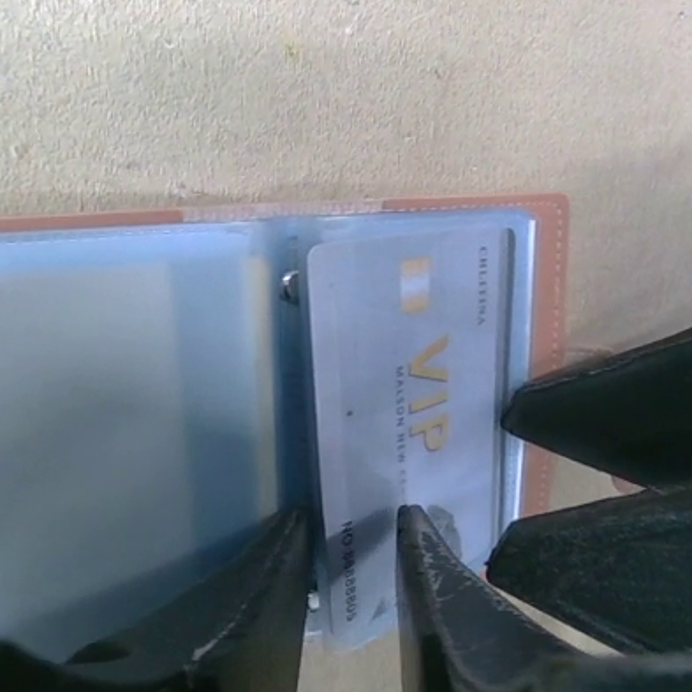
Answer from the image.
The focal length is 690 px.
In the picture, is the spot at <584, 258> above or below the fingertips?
Above.
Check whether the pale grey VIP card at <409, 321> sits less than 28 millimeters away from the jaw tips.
No.
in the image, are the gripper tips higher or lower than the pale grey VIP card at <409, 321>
Lower.
